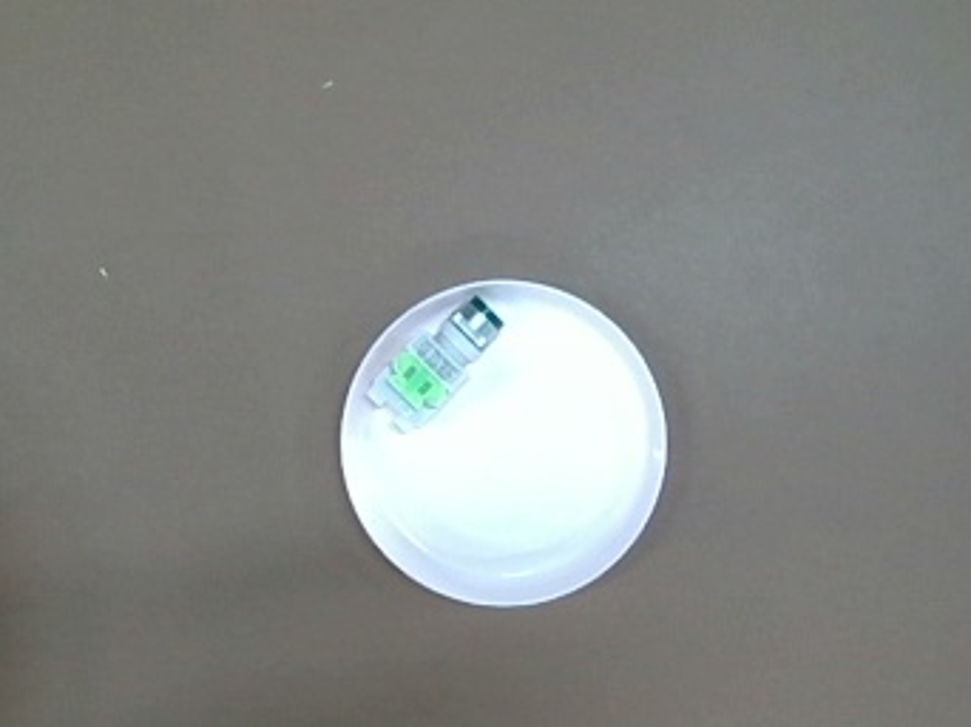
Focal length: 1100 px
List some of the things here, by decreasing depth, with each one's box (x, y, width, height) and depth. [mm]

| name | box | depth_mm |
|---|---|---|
| white round plate | [341, 281, 326, 327] | 640 |
| small clear vial | [369, 295, 134, 137] | 607 |

